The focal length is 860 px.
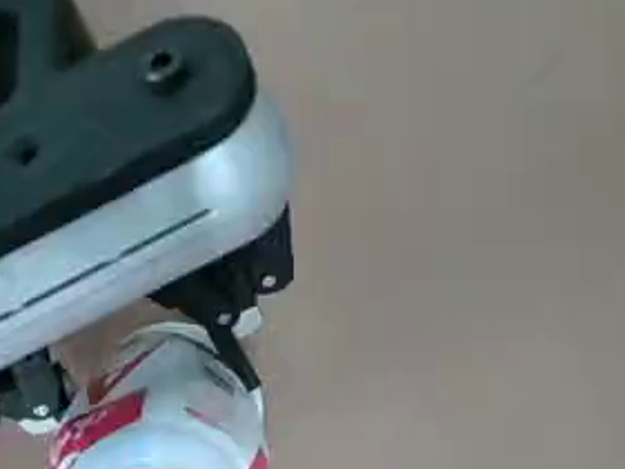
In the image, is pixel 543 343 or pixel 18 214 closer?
pixel 18 214

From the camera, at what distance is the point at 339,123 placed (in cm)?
34.5

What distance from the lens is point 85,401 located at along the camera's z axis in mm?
209

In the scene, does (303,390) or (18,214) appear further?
(303,390)

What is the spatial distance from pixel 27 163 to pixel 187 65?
2.8cm

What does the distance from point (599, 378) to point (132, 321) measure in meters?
0.19

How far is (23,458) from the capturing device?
0.33 meters

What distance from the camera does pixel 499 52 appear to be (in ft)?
1.16

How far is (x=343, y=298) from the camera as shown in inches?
13.61

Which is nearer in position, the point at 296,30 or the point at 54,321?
the point at 54,321

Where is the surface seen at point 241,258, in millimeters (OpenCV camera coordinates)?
(-20, 7, 239)

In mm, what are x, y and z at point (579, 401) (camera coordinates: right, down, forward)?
(105, 67, 356)

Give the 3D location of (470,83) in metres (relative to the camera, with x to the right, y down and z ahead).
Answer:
(0.059, -0.057, 0.351)

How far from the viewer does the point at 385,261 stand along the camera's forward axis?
0.35 metres

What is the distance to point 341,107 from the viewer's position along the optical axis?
0.34m

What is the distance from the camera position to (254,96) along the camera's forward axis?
12.8 cm

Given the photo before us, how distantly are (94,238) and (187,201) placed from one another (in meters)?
0.01

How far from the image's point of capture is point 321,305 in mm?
345

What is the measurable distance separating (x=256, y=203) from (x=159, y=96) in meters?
0.02

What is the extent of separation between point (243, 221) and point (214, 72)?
0.02m

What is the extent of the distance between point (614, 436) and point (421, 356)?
0.277 ft
